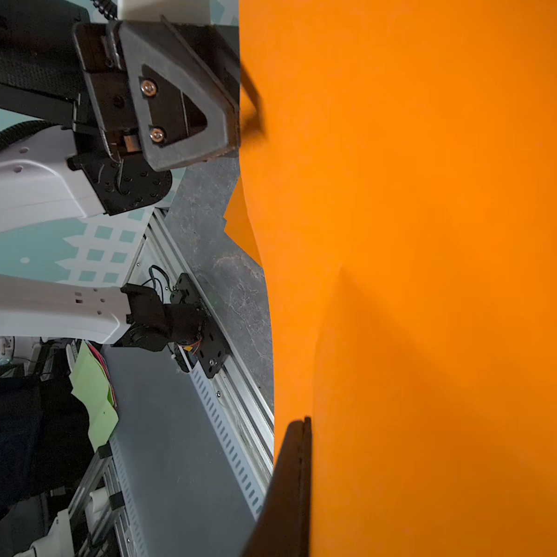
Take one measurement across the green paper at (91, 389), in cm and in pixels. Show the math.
Real span ≈ 23.6 cm
Edges: (78, 354), (109, 437)
Apparent span = √((109 - 78)² + (437 - 354)²) = 89 px
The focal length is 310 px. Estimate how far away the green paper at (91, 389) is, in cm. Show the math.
Distance = focal length · real span / apparent span = 310 · 23.6 / 89 = 82.2 cm
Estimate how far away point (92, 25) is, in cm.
16.1
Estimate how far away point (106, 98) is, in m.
0.170
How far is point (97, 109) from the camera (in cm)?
17.1
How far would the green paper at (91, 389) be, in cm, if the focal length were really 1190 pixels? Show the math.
Distance = focal length · real span / apparent span = 1190 · 23.6 / 89 = 315.6 cm
